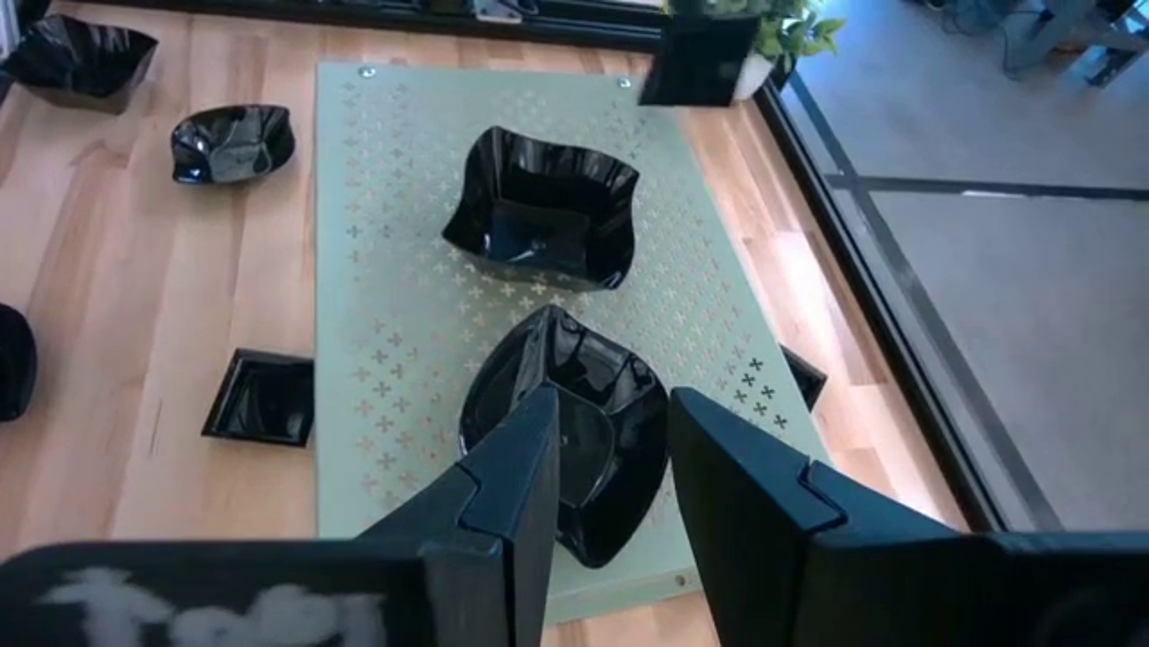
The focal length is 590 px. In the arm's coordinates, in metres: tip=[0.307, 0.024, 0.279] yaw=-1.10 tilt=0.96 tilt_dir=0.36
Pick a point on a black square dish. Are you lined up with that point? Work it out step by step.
Black square dish: at (264, 398)
Going straight down, the gripper lands at: (511, 625)
Gap right in the picture: about -0.169 m
Gap up in the picture: about 0.126 m
Picture right, in the arm's axes = (cos(yaw), sin(yaw)) = (cos(-1.10), sin(-1.10)) = (0.454, -0.891)
Picture up, in the arm's axes = (-sin(yaw), cos(yaw)) = (0.891, 0.454)
Move = gap right * picture right + gap up * picture up = -0.169 * (0.454, -0.891) + 0.126 * (0.891, 0.454) = (0.036, 0.208) m
Goal = tip + move = (0.307, 0.024) + (0.036, 0.208) = (0.343, 0.232) m
Distance to move = sqrt(0.036^2 + 0.208^2) = 0.211 m
Lined up (within 0.02 m)? 0.211 >= 0.02, so no
